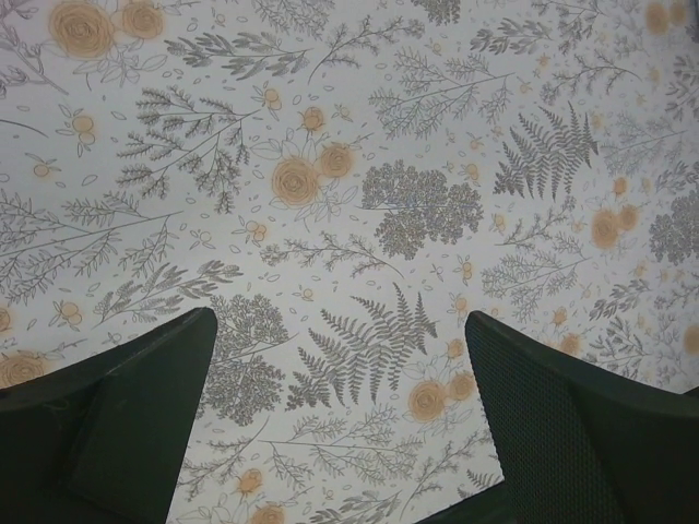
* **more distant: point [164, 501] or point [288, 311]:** point [288, 311]
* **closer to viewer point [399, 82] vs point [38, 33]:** point [38, 33]
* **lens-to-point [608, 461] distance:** 6.9 centimeters
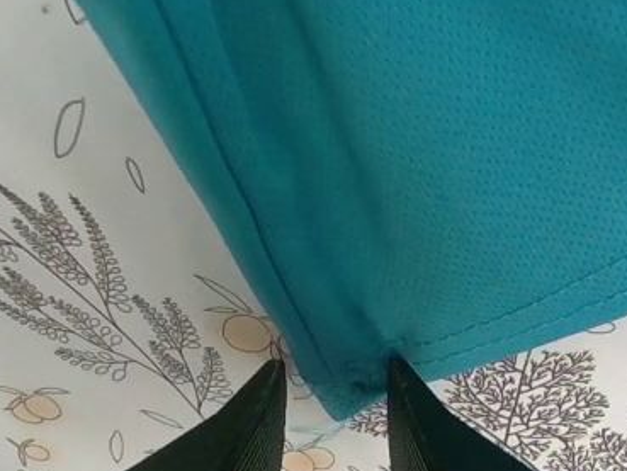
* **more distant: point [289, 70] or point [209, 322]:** point [209, 322]
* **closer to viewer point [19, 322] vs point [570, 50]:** point [570, 50]
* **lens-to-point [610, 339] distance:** 13.9 centimeters
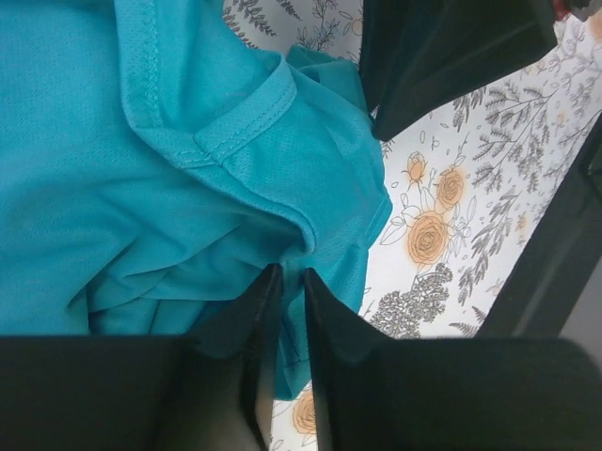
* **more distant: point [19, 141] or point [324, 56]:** point [324, 56]
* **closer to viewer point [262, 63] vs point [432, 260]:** point [262, 63]
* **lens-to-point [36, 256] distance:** 13.0 centimeters
